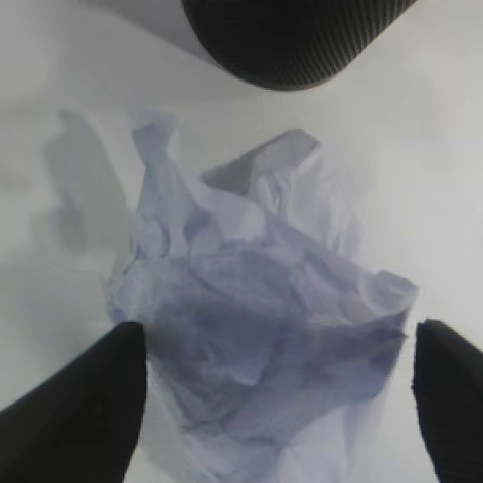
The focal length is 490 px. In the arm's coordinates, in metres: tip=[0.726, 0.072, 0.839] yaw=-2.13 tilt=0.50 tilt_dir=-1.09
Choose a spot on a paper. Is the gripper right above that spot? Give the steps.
Paper: at (275, 337)
Going straight down, the gripper lands at: (281, 355)
Offset right in the picture ≈ -0.005 m
Offset up in the picture ≈ 0.005 m
Picture right, in the arm's axes = (cos(yaw), sin(yaw)) = (cos(-2.13), sin(-2.13)) = (-0.531, -0.848)
Picture up, in the arm's axes = (-sin(yaw), cos(yaw)) = (0.848, -0.531)
Move = offset right · picture right + offset up · picture up = -0.005 · (-0.531, -0.848) + 0.005 · (0.848, -0.531) = (0.007, 0.002) m
Goal = tip + move = (0.726, 0.072) + (0.007, 0.002) = (0.733, 0.074) m
Length of the move = √(0.007² + 0.002²) = 0.007 m
Lined up (within 0.02 m)? 0.007 < 0.02, so yes
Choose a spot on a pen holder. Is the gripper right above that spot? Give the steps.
Pen holder: at (277, 44)
Going straight down, the gripper lands at: (281, 355)
Offset right in the picture ≈ 0.009 m
Offset up in the picture ≈ 0.093 m
Picture right, in the arm's axes = (cos(yaw), sin(yaw)) = (cos(-2.13), sin(-2.13)) = (-0.531, -0.848)
Picture up, in the arm's axes = (-sin(yaw), cos(yaw)) = (0.848, -0.531)
Move = offset right · picture right + offset up · picture up = 0.009 · (-0.531, -0.848) + 0.093 · (0.848, -0.531) = (0.074, -0.057) m
Goal = tip + move = (0.726, 0.072) + (0.074, -0.057) = (0.800, 0.015) m
Length of the move = √(0.074² + (-0.057)²) = 0.093 m
Lined up (within 0.02 m)? 0.093 ≥ 0.02, so no
